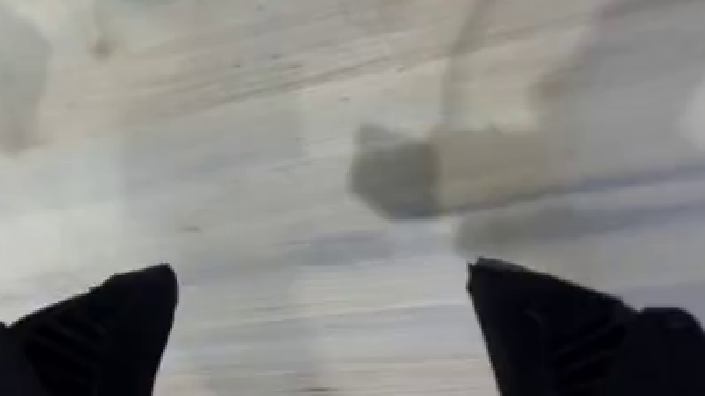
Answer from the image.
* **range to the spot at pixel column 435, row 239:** 38.7 centimetres
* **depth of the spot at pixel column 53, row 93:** 42.7 centimetres
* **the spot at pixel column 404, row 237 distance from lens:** 39.2 centimetres
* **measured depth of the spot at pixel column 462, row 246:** 38.5 centimetres
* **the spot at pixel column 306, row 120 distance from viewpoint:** 39.0 centimetres
